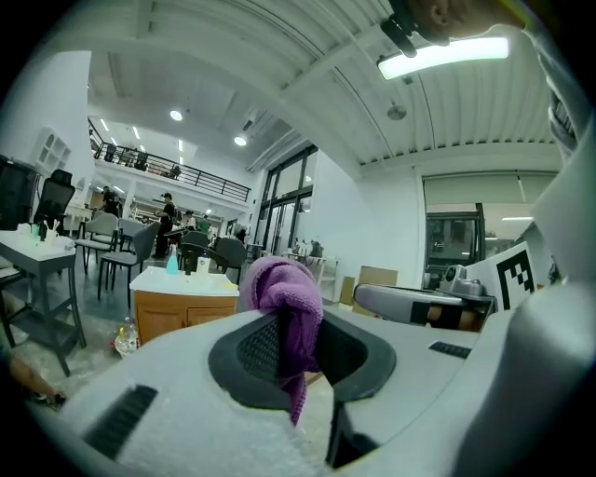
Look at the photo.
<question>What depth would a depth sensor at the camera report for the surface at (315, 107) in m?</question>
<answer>The camera is 1.43 m from the surface at (315, 107).</answer>
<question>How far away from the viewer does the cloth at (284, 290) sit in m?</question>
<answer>Depth: 0.09 m.</answer>
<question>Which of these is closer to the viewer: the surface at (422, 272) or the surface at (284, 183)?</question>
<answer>I'd say the surface at (422, 272).</answer>
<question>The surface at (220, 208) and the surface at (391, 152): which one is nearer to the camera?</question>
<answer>The nearer one is the surface at (391, 152).</answer>
